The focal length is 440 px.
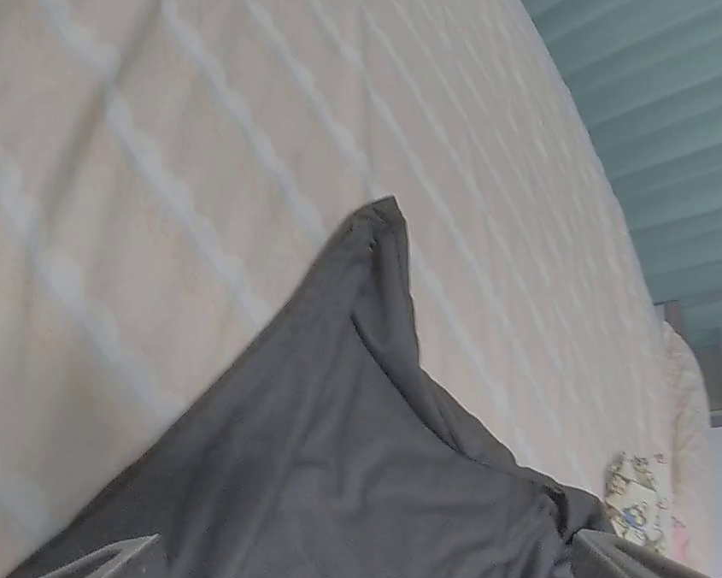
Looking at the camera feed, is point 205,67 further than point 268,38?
No

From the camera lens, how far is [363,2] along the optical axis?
416 mm

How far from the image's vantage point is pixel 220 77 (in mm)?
268

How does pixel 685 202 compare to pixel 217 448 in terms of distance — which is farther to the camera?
pixel 685 202

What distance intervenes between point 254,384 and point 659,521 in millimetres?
692

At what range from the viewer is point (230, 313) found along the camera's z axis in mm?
237

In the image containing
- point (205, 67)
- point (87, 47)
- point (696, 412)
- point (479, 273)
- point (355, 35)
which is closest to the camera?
point (87, 47)

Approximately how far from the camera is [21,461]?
146 millimetres

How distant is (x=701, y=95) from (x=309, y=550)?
158.6 cm

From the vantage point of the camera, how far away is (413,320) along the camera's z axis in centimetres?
32.2

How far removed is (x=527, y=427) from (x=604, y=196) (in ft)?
2.638

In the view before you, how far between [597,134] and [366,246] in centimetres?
140.2

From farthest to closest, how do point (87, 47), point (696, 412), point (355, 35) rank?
point (696, 412)
point (355, 35)
point (87, 47)

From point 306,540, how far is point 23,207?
0.226 meters

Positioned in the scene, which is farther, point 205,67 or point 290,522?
point 205,67

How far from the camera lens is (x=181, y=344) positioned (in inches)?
8.40

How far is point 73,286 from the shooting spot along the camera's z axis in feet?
0.593

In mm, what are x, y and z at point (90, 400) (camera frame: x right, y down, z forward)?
(-120, 48, 174)

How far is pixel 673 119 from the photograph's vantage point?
119.5cm

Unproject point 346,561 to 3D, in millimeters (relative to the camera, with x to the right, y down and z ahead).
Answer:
(-9, 169, 246)

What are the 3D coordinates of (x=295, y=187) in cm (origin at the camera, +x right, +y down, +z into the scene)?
(-4.4, -6.8, 29.2)

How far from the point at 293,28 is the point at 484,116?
316 millimetres

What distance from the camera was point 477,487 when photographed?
357 mm
